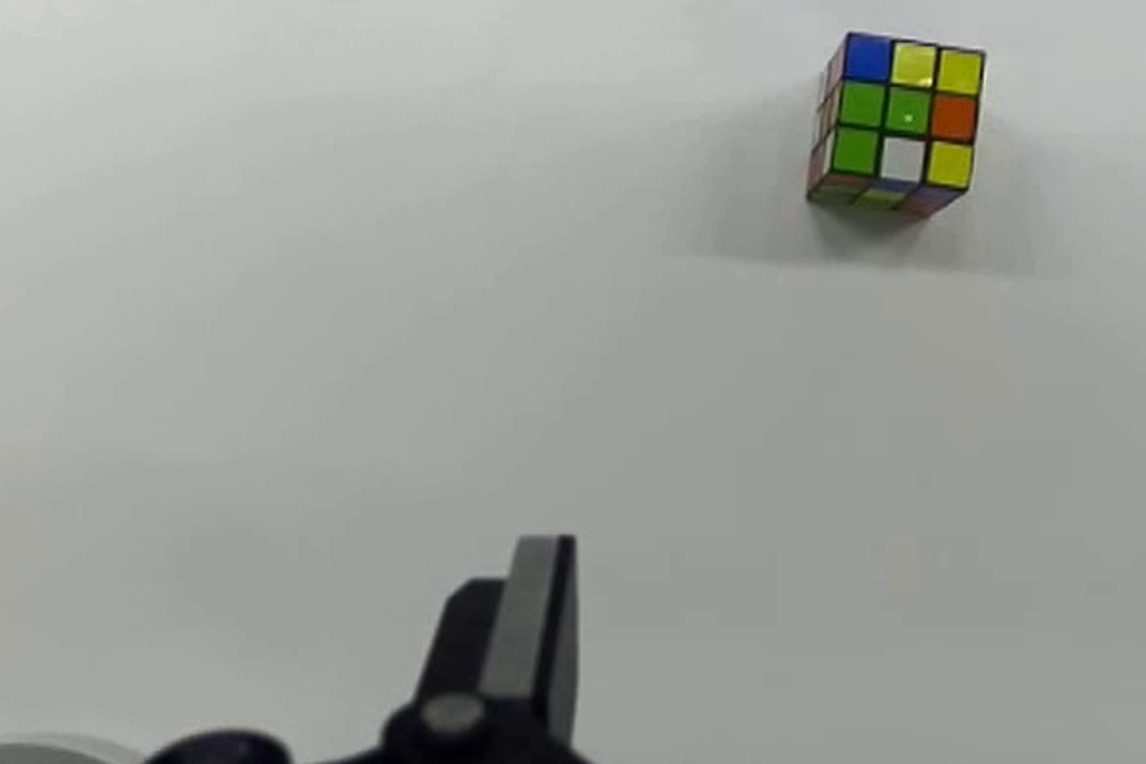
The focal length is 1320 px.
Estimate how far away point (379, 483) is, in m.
0.530
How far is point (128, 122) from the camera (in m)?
0.526
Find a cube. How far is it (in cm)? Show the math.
Location: (896, 112)
Edge pixels: (817, 114), (975, 138)
Span in the image = sqrt((975 - 817)^2 + (138 - 114)^2) = 160 px
True span: about 5.9 cm
Depth = focal length * true span / span in the image = 1320 * 5.9 / 160 = 48.7 cm
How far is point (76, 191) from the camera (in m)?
0.525
